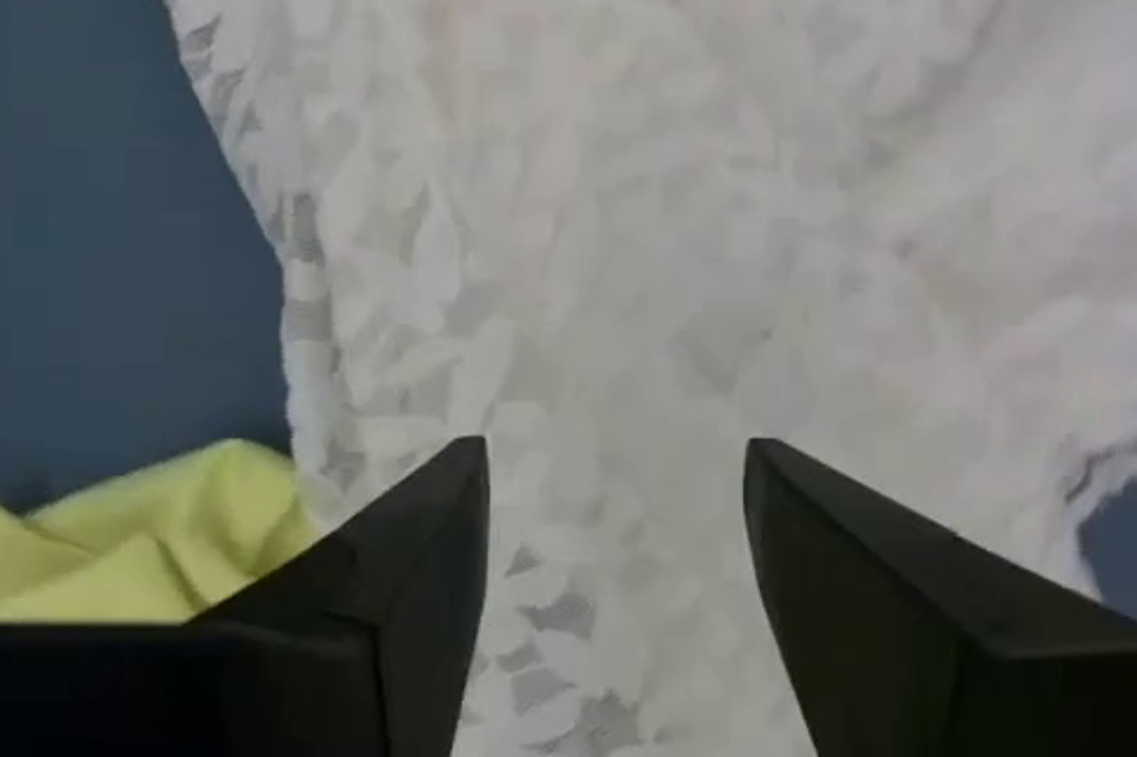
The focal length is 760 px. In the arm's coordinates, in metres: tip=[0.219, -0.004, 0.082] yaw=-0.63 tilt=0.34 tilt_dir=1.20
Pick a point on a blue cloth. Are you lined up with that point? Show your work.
Blue cloth: at (33, 277)
Where the gripper would land: (613, 398)
Gap right in the picture ≈ -0.162 m
Gap up in the picture ≈ 0.033 m
Picture right, in the arm's axes = (cos(yaw), sin(yaw)) = (cos(-0.63), sin(-0.63)) = (0.808, -0.589)
Picture up, in the arm's axes = (-sin(yaw), cos(yaw)) = (0.589, 0.808)
Move = gap right × picture right + gap up × picture up = -0.162 × (0.808, -0.589) + 0.033 × (0.589, 0.808) = (-0.111, 0.122) m
New position = tip + move = (0.219, -0.004) + (-0.111, 0.122) = (0.108, 0.118) m
Length of the move = √((-0.111)² + 0.122²) = 0.165 m
Lined up (within 0.02 m)? 0.165 ≥ 0.02, so no
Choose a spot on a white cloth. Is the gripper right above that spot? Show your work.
White cloth: at (716, 179)
Where the gripper would land: (613, 398)
Gap right in the picture ≈ 0.026 m
Gap up in the picture ≈ 0.057 m
Picture right, in the arm's axes = (cos(yaw), sin(yaw)) = (cos(-0.63), sin(-0.63)) = (0.808, -0.589)
Picture up, in the arm's axes = (-sin(yaw), cos(yaw)) = (0.589, 0.808)
Move = gap right × picture right + gap up × picture up = 0.026 × (0.808, -0.589) + 0.057 × (0.589, 0.808) = (0.055, 0.031) m
New position = tip + move = (0.219, -0.004) + (0.055, 0.031) = (0.274, 0.027) m
Length of the move = √(0.055² + 0.031²) = 0.063 m
Lined up (within 0.02 m)? 0.063 ≥ 0.02, so no
